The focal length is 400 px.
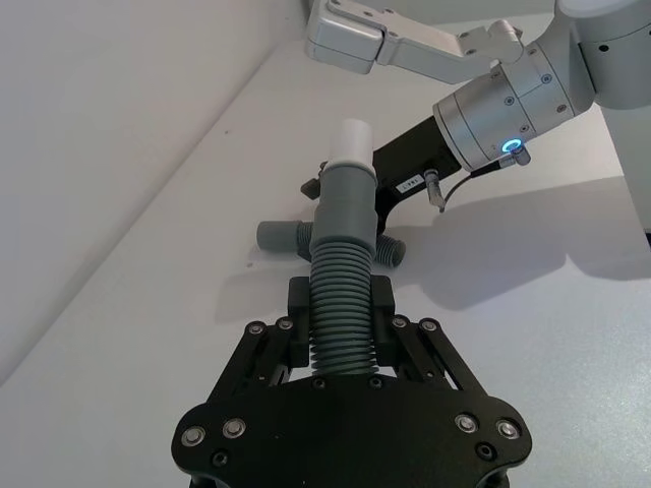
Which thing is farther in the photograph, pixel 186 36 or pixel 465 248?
pixel 186 36

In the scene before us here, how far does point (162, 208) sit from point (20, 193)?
0.151 meters

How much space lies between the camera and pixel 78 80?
399 mm

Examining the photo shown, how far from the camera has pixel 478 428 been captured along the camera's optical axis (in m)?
0.104

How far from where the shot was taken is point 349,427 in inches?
4.12

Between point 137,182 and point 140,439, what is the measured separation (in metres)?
0.318

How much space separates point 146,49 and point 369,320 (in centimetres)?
48.3

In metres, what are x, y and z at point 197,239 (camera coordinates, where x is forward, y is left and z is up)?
(0.439, 0.139, 0.007)

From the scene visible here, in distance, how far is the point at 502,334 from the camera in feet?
0.992

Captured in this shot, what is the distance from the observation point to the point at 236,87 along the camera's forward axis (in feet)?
2.260

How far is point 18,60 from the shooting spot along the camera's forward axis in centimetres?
34.5

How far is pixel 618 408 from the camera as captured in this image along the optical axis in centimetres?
25.4

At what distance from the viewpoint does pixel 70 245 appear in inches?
16.43

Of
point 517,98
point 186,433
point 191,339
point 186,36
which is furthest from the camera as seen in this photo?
point 186,36

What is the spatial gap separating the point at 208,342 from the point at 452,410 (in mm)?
275

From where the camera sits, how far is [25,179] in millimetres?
362

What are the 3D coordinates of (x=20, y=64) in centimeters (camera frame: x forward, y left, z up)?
(34.7, 26.6, 15.8)

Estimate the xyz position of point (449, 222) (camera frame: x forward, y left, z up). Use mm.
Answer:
(392, -122, 23)

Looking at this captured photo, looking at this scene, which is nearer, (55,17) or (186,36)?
(55,17)

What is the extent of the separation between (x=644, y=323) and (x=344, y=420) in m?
0.291

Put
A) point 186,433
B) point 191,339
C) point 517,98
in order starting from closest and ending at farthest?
point 186,433 < point 517,98 < point 191,339

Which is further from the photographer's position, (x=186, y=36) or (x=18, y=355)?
(x=186, y=36)

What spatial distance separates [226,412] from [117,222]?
43.3cm
